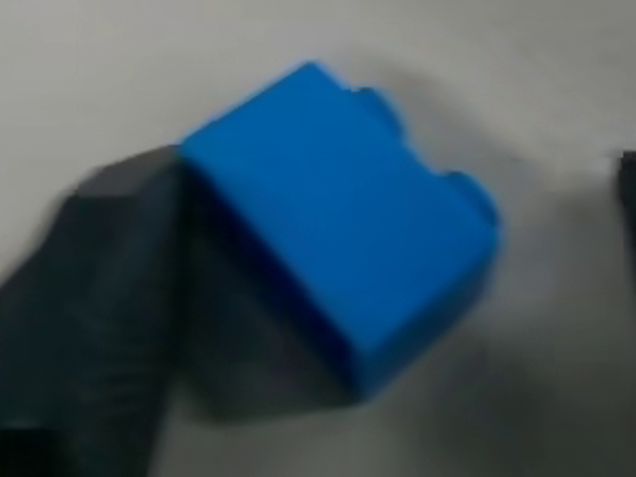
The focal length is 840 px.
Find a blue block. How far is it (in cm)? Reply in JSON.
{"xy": [377, 245], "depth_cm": 8.8}
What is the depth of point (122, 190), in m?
0.084
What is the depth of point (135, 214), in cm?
8.1
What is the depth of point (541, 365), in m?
0.097
